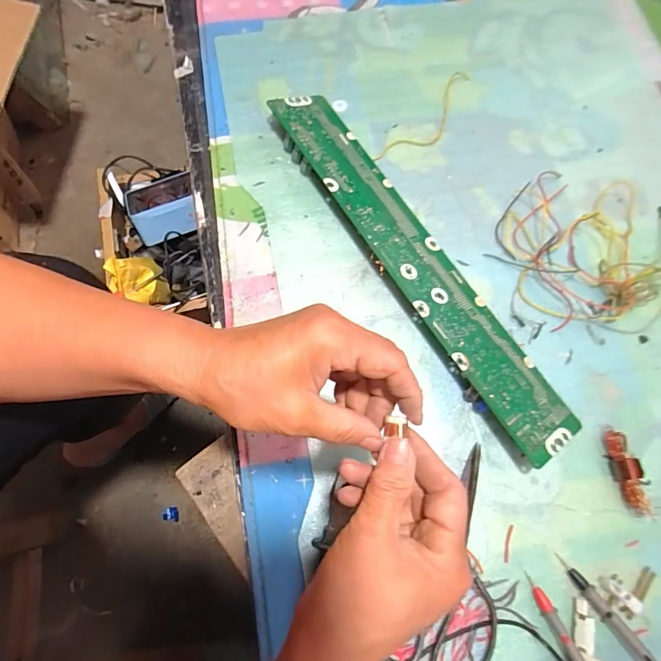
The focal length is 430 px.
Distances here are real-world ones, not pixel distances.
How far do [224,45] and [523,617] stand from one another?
0.761m

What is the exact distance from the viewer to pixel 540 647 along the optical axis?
0.377 meters

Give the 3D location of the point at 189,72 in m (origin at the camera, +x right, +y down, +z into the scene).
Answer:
(-0.196, -0.358, 0.590)

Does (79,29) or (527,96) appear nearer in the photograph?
(527,96)

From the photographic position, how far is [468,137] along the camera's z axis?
0.554 m

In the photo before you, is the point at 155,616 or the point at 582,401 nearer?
the point at 582,401

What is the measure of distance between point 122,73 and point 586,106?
0.937 m

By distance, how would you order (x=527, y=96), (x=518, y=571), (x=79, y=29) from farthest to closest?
(x=79, y=29), (x=527, y=96), (x=518, y=571)

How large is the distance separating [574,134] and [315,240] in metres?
0.375

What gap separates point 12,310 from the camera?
244 mm

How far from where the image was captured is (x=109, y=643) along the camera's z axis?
0.597 meters

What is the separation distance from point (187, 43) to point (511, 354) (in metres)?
0.614

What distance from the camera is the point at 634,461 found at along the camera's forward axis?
16.36 inches

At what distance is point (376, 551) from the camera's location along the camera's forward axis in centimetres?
21.0

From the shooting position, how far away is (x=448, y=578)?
0.691 feet

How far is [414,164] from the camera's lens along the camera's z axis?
544mm

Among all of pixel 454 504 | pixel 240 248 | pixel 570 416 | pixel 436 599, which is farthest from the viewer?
pixel 240 248

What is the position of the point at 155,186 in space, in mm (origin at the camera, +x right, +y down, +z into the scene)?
(-299, -247, 729)

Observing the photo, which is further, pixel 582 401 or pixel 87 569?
pixel 87 569

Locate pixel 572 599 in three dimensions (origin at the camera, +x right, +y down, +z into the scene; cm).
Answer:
(22.1, 24.5, 38.7)

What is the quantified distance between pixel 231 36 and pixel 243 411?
0.599 meters

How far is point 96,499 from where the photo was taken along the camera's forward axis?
668 mm

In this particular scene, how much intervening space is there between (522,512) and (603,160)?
0.447 meters
